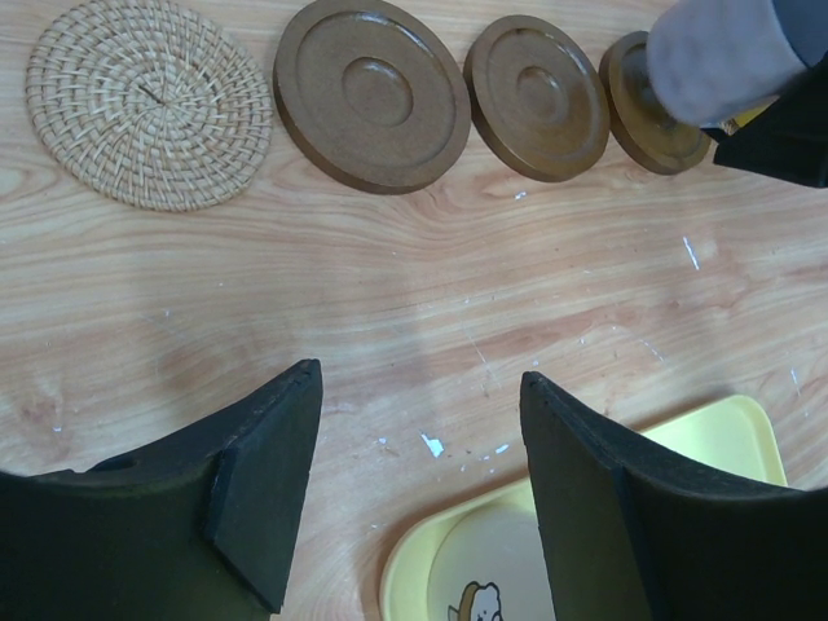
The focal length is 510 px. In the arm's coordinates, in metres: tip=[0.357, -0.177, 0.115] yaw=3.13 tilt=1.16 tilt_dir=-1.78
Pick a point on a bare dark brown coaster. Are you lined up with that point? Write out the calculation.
Bare dark brown coaster: at (665, 145)
Going straight down, the gripper lands at: (330, 400)
Gap right in the image ≈ 0.230 m
Gap up in the image ≈ 0.197 m
Image right, in the arm's axes = (cos(yaw), sin(yaw)) = (cos(3.13), sin(3.13)) = (-1.000, 0.012)
Image up, in the arm's axes = (-sin(yaw), cos(yaw)) = (-0.012, -1.000)
Move = gap right × image right + gap up × image up = 0.230 × (-1.000, 0.012) + 0.197 × (-0.012, -1.000) = (-0.232, -0.194) m
Target = tip + move = (0.357, -0.177) + (-0.232, -0.194) = (0.125, -0.371) m
Distance to move = √((-0.232)² + (-0.194)²) = 0.302 m
Lined up (within 0.02 m)? 0.302 ≥ 0.02, so no
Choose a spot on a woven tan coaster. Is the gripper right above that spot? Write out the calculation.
Woven tan coaster: at (148, 102)
Going straight down, the gripper lands at: (330, 400)
Gap right in the image ≈ -0.095 m
Gap up in the image ≈ 0.123 m
Image right, in the arm's axes = (cos(yaw), sin(yaw)) = (cos(3.13), sin(3.13)) = (-1.000, 0.012)
Image up, in the arm's axes = (-sin(yaw), cos(yaw)) = (-0.012, -1.000)
Move = gap right × image right + gap up × image up = -0.095 × (-1.000, 0.012) + 0.123 × (-0.012, -1.000) = (0.094, -0.124) m
Target = tip + move = (0.357, -0.177) + (0.094, -0.124) = (0.451, -0.301) m
Distance to move = √(0.094² + (-0.124)²) = 0.156 m
Lined up (within 0.02 m)? 0.156 ≥ 0.02, so no
